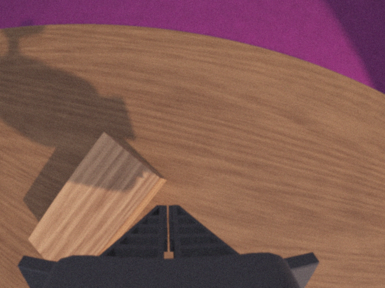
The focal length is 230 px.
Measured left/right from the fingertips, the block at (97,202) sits 1.7 inches to the left.
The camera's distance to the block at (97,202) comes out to 5.4 inches.
